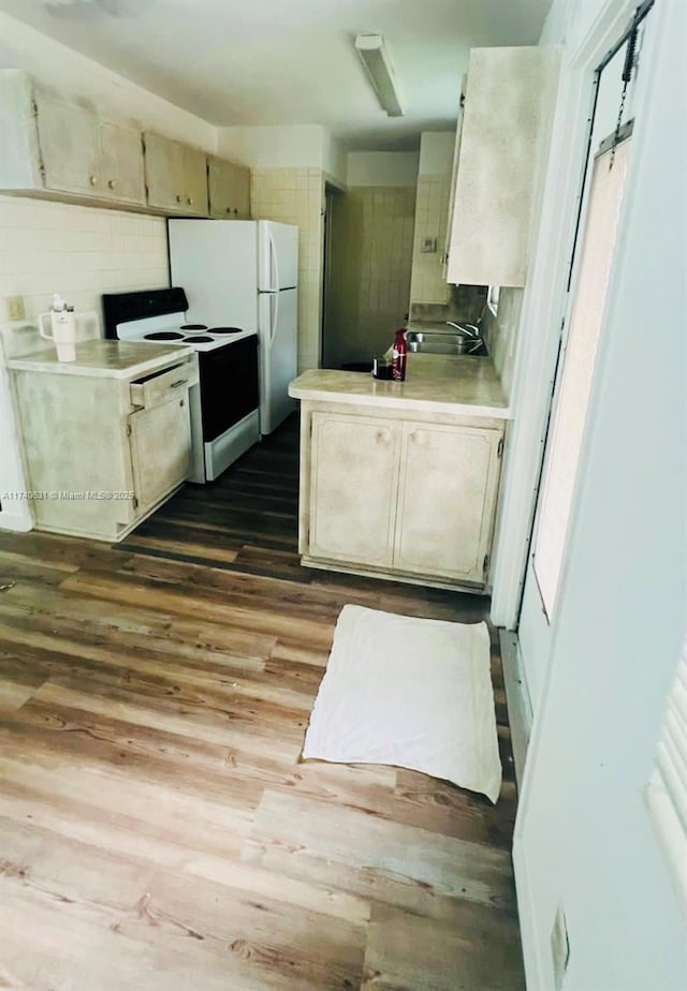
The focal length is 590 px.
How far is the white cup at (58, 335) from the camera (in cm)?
287.5
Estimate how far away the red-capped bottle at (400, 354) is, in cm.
277.0
